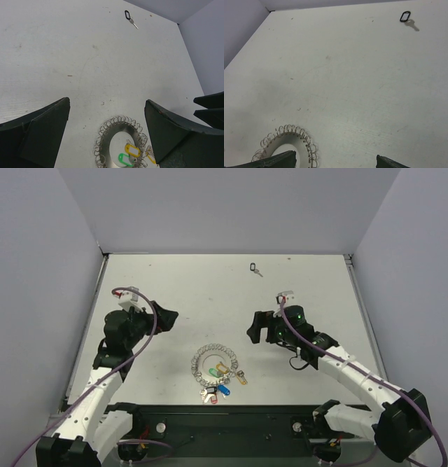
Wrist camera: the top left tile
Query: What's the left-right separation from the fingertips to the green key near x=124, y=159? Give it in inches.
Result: 1.5in right.
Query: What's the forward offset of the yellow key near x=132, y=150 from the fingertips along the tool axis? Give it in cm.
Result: 1.7cm.
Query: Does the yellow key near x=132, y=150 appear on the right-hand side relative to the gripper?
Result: Yes.
